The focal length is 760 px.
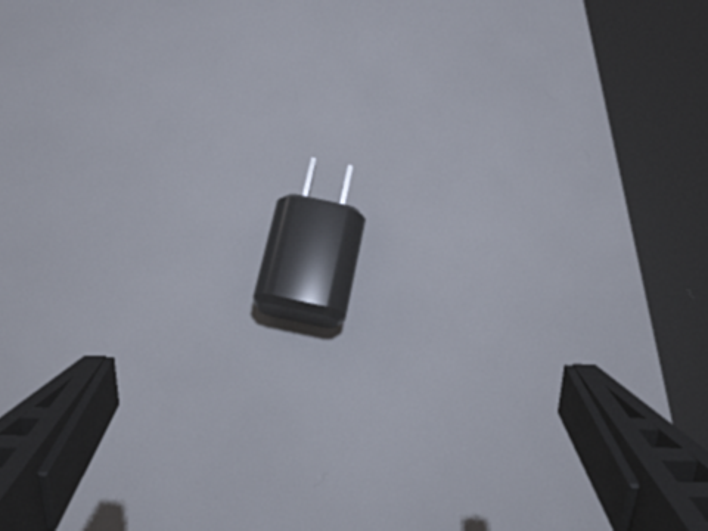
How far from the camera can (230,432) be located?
23.4 cm

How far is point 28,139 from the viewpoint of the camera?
262mm

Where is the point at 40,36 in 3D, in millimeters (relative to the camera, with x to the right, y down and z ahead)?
(-117, -85, 277)

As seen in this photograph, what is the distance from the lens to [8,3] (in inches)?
11.04

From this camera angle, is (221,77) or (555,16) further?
(555,16)

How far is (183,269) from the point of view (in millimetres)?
251

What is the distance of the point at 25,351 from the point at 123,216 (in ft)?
0.179

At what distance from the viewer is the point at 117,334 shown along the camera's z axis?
241mm

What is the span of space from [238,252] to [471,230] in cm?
8.1

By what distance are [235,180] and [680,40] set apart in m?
0.185

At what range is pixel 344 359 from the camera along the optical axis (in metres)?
0.246

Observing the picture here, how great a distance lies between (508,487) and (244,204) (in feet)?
0.417

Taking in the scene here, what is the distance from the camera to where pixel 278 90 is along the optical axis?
0.278 m

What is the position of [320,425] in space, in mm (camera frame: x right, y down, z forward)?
(-11, 50, 238)

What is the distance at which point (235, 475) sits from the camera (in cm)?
23.0
